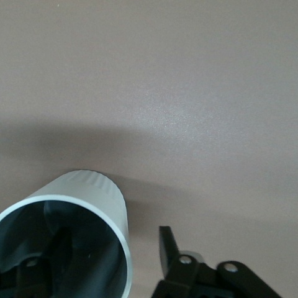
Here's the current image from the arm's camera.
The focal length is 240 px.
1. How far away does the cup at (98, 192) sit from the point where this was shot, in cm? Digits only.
15
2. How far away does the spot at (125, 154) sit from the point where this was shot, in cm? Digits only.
21
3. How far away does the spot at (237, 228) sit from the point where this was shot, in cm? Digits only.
22
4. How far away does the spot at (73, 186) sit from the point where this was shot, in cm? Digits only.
14
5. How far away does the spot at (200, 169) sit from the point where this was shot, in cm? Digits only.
21
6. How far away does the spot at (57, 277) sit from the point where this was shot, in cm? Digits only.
12
